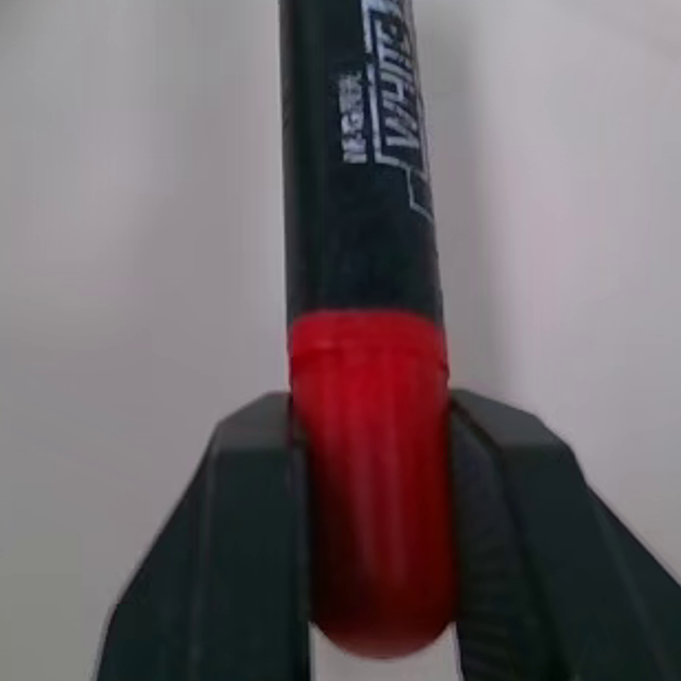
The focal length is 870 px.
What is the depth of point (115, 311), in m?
0.141
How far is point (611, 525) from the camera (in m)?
0.070
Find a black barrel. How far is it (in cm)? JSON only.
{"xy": [360, 91], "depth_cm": 10.0}
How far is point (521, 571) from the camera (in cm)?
6.6
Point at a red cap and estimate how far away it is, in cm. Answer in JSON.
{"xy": [369, 492], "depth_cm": 8.4}
